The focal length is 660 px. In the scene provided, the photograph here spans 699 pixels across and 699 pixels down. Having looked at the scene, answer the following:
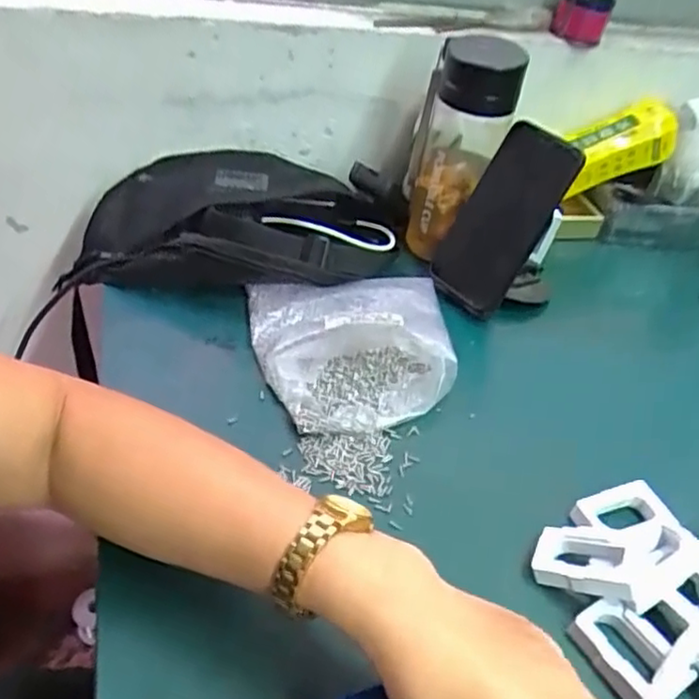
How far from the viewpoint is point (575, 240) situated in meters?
0.73

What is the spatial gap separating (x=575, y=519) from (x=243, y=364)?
277mm

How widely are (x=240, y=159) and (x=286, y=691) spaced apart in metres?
0.48

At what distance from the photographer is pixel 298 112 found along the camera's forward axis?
67.6cm

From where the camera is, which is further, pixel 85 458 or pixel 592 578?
pixel 592 578

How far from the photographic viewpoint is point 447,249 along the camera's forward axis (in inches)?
26.05

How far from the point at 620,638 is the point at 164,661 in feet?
0.86

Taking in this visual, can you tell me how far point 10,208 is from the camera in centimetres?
67.4

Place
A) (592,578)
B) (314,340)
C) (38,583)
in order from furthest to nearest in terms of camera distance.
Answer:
(38,583), (314,340), (592,578)

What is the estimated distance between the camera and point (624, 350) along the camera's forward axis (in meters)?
0.76

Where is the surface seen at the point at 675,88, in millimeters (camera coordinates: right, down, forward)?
(358, -287, 722)

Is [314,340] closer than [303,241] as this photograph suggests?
Yes

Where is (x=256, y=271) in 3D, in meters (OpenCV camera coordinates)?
(-0.079, -0.066, 0.559)

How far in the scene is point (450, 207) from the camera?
0.64 meters

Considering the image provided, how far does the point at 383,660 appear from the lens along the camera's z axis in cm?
28.4

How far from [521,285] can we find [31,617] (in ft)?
3.33

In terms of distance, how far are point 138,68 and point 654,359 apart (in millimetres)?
630

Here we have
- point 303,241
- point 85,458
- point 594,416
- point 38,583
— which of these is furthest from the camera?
point 38,583

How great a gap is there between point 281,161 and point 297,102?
62mm

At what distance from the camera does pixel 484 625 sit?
0.941 ft

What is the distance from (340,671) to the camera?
0.35 m

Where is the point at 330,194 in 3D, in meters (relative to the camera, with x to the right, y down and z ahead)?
(-0.019, -0.155, 0.657)
